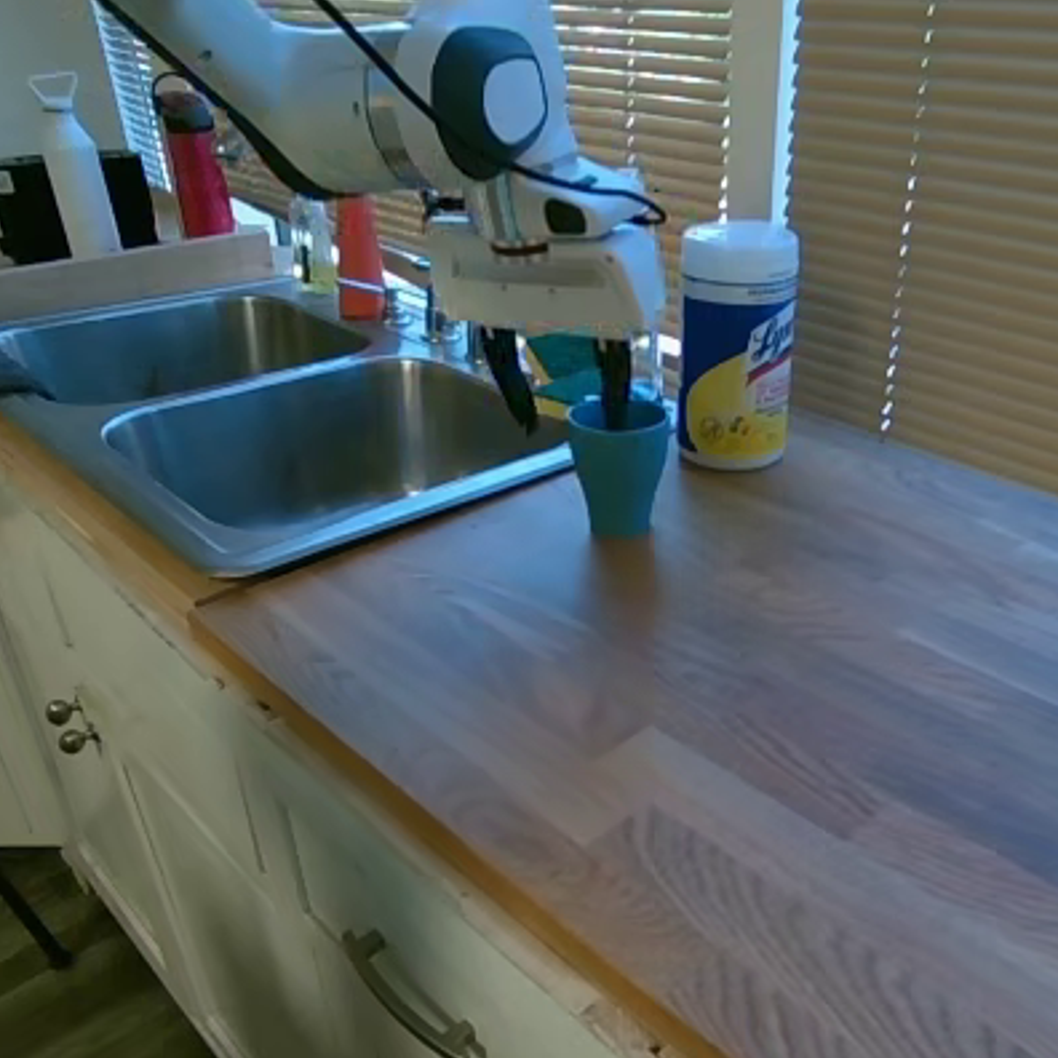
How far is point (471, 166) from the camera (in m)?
0.628
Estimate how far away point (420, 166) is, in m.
0.631
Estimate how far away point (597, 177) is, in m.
0.728
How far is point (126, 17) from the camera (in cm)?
53.9
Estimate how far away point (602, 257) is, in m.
0.726
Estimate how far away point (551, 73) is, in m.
0.687
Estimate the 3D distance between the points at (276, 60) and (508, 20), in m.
0.142
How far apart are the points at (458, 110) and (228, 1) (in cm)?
13.3
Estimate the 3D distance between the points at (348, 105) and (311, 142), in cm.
3.9
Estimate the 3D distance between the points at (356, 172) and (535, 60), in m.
0.130
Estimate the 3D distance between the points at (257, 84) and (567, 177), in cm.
20.3
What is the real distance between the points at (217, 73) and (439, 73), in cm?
12.3
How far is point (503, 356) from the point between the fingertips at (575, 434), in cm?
8.4
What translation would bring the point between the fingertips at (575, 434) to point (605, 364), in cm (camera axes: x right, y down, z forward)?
2.8, -3.9, -7.4
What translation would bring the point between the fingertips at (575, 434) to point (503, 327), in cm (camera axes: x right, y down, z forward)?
-5.4, -7.7, -4.2
